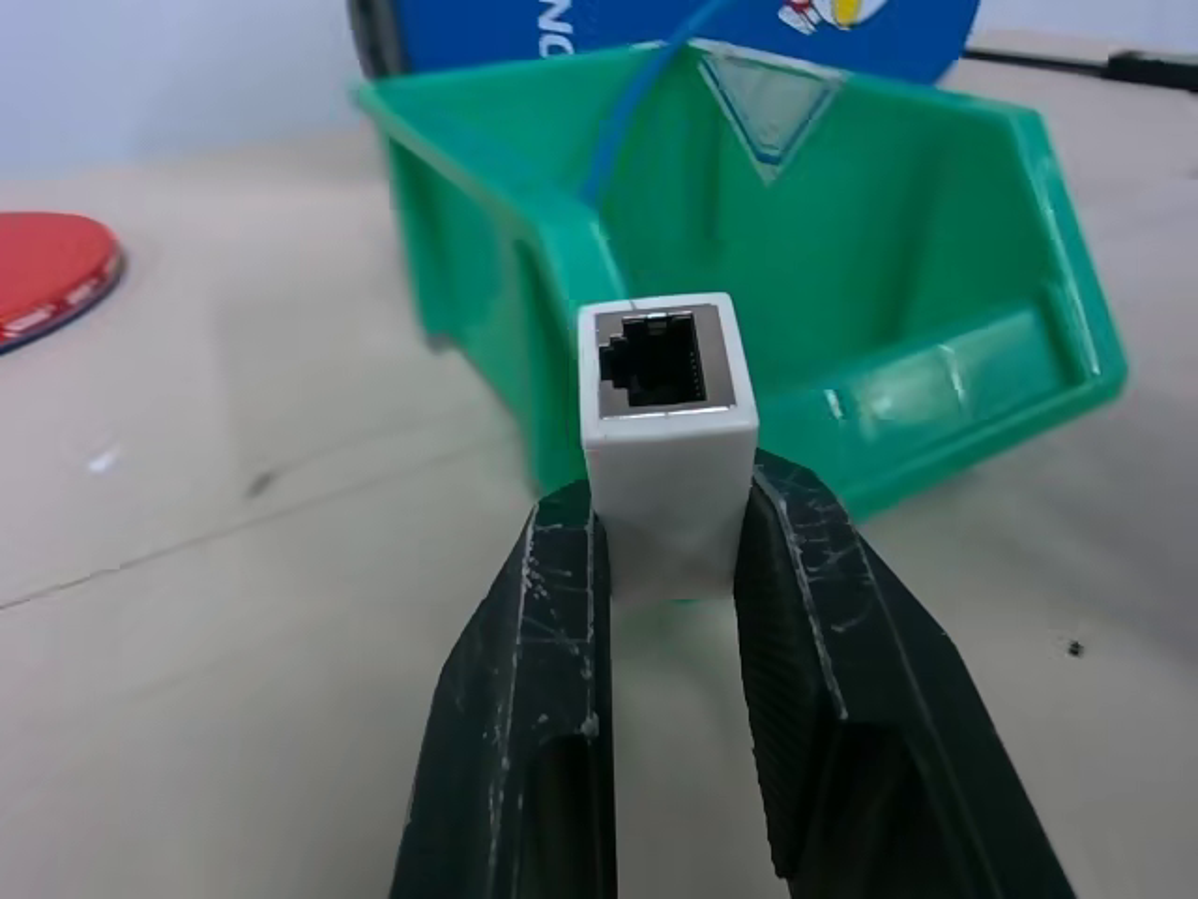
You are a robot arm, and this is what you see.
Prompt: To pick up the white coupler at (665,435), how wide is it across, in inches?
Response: 0.7 in.

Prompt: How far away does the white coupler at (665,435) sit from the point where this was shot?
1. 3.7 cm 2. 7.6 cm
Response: 2

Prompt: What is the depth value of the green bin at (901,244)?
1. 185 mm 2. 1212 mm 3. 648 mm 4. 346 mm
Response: 1

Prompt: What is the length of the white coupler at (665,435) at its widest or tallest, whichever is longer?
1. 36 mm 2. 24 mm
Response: 1

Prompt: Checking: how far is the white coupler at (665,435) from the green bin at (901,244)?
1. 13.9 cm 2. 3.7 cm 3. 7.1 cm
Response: 1

